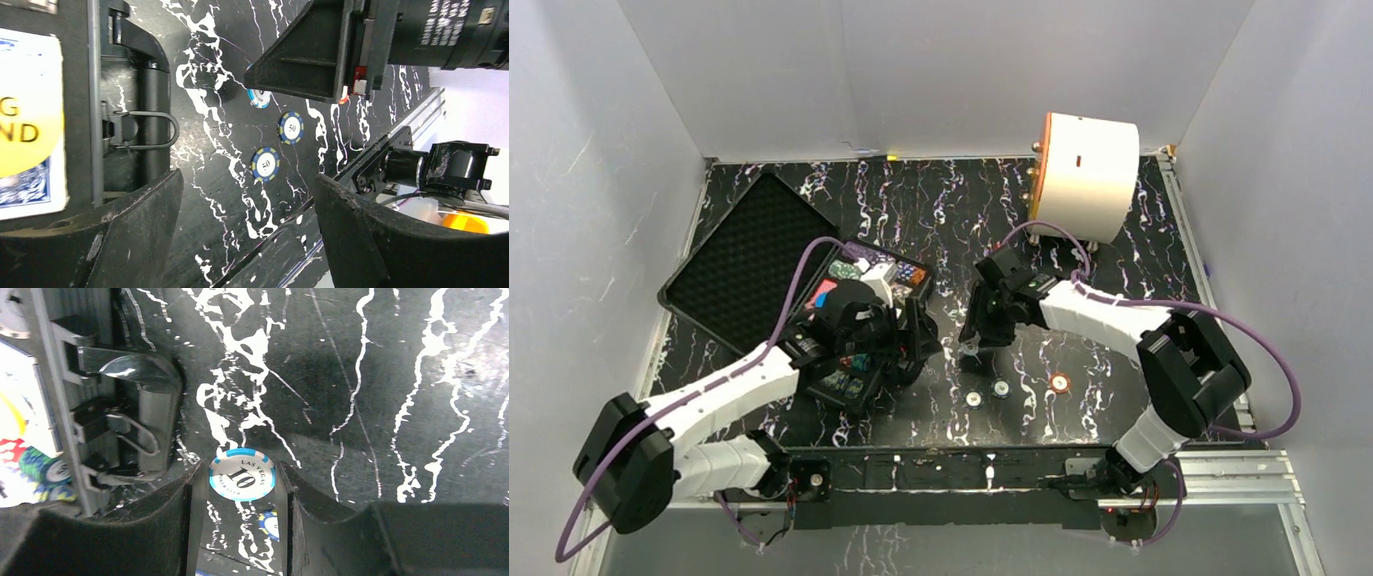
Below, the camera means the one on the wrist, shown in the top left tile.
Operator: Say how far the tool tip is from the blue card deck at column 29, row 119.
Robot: ~10.6 centimetres
